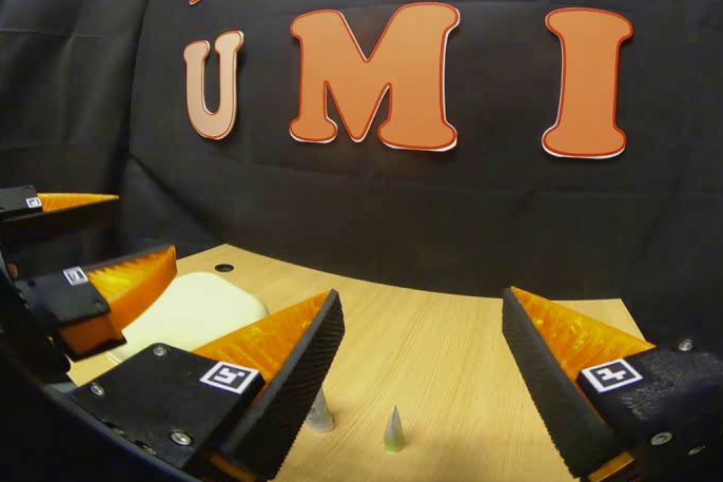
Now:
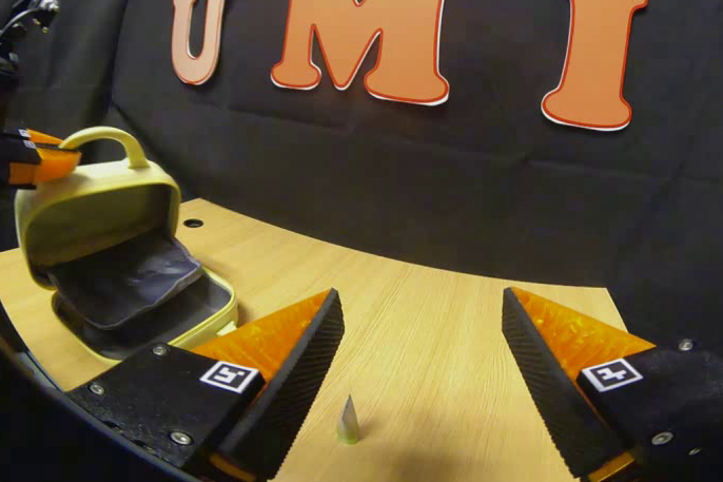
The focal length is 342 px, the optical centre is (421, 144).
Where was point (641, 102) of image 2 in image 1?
[634, 128]
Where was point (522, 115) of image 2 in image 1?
[525, 152]
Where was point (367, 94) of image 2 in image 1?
[382, 144]
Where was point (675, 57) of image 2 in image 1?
[663, 82]
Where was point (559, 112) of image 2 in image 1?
[559, 146]
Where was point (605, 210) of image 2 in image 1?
[611, 230]
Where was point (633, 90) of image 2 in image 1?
[626, 117]
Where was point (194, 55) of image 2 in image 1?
[211, 110]
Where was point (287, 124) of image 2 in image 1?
[309, 173]
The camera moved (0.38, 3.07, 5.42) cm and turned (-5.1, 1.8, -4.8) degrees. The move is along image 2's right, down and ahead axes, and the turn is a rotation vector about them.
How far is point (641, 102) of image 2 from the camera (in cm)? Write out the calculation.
Same point in image 1: (634, 128)
Lens distortion: too large to triangulate
Depth by eye: about 47.1 cm
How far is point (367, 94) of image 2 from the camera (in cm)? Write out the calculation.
Same point in image 1: (382, 144)
Lens distortion: too large to triangulate
Depth by eye: about 58.1 cm
